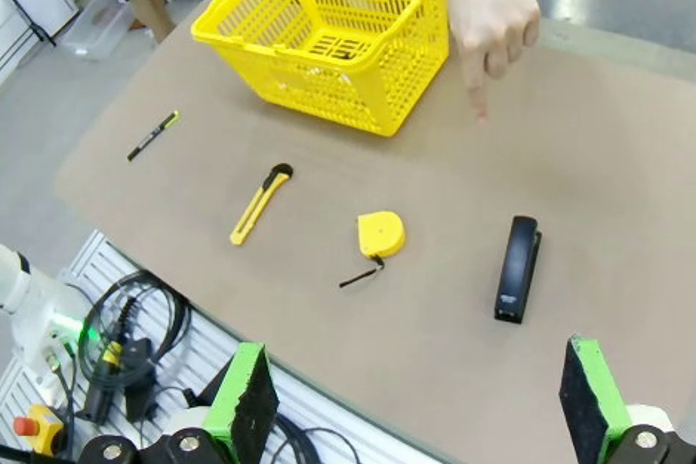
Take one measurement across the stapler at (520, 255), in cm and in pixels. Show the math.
True size ≈ 12.0 cm
Edges: (506, 320), (530, 216)
Size in pixels = √((530 − 506)² + (320 − 216)²) = 107 px
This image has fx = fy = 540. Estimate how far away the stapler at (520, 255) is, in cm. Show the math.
Distance = focal length × true size / size in pixels = 540 × 12.0 / 107 = 60.6 cm
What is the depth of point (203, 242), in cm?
77.2
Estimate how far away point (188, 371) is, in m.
0.82
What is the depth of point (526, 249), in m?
0.59
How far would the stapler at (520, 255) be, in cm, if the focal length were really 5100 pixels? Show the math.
Distance = focal length × true size / size in pixels = 5100 × 12.0 / 107 = 572.0 cm
